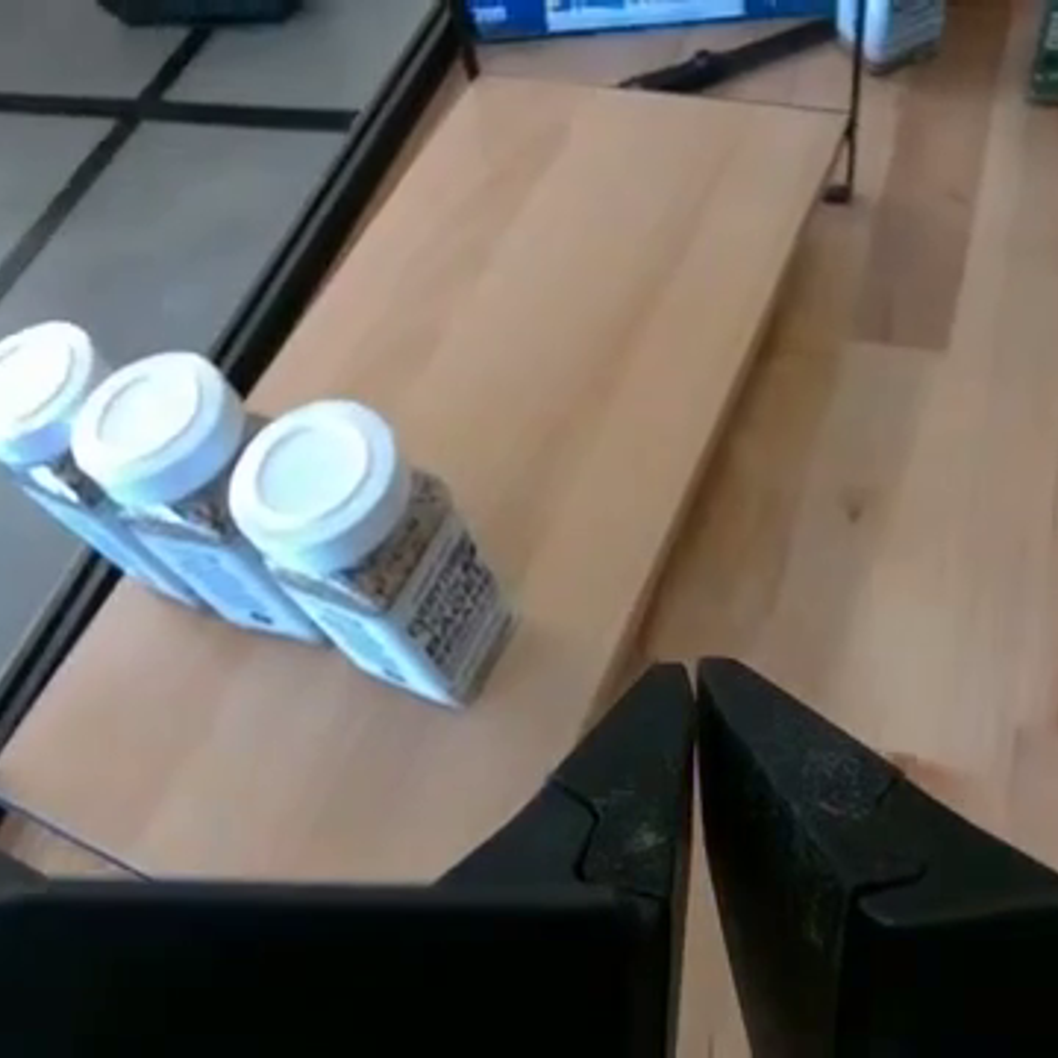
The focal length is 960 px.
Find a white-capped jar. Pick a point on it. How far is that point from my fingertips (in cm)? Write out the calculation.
Where the fingertips would meet: at (682, 703), depth ≈ 11.0 cm
White-capped jar: at (348, 518), depth ≈ 22.9 cm
Ahead = object depth - fingertip depth = 22.9 - 11.0 = 11.9 cm
Right of the fingertips ≈ -6.9 cm
Down from the fingertips ≈ -2.3 cm
Total distance = sqrt(ahead^2 + right^2 + down^2) = sqrt(11.9^2 + (-6.9)^2 + (-2.3)^2) = 13.9 cm
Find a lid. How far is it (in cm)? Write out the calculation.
Location: (160, 424)
Opposite edges: (97, 477), (222, 380)
Apparent span = sqrt((222 - 97)^2 + (477 - 380)^2) = 158 px
Real span ≈ 4.2 cm
Depth = focal length * real span / apparent span = 960 * 4.2 / 158 = 25.5 cm
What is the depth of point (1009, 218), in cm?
43.9
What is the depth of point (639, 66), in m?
0.550
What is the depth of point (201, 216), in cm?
188.1
